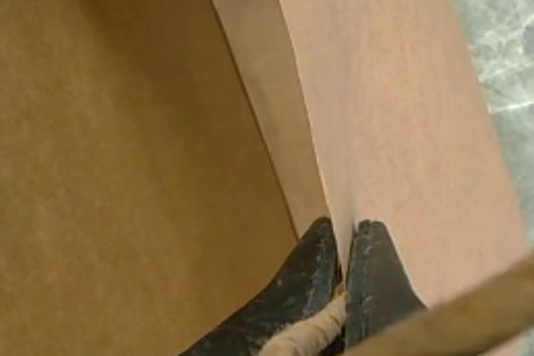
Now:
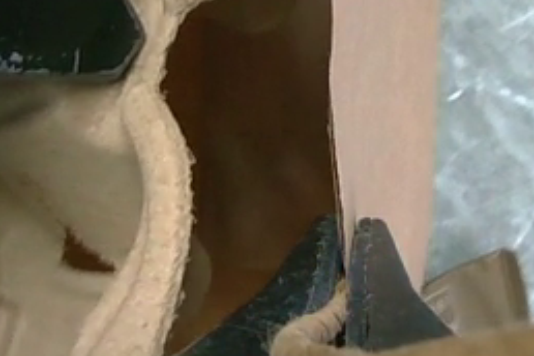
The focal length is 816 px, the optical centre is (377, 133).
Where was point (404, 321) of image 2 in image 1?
on the gripper
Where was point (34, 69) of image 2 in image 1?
moved
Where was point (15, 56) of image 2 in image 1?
moved
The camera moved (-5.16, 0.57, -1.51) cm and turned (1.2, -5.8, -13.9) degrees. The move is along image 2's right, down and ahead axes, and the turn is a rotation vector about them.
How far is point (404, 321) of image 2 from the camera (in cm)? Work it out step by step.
In image 1: it moves with the camera, so can't triangulate
Estimated depth ≈ 9.4 cm
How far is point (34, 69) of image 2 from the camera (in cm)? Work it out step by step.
In image 1: it moved, so can't triangulate
Estimated depth ≈ 12.8 cm
